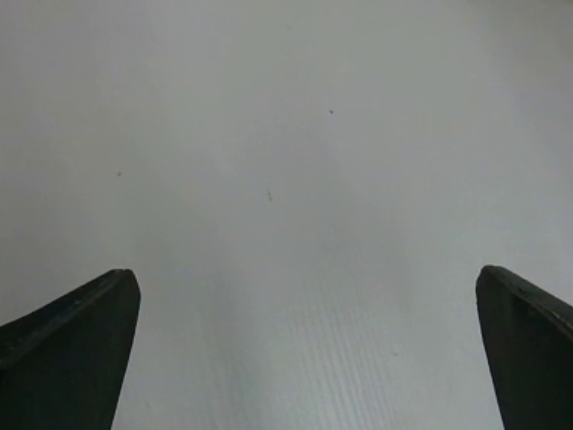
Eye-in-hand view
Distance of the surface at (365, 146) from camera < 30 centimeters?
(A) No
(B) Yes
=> (A) No
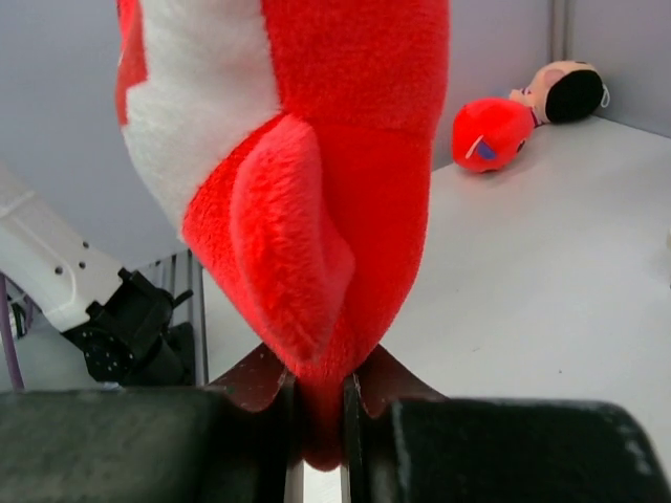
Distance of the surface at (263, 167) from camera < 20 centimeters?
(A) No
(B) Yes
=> (B) Yes
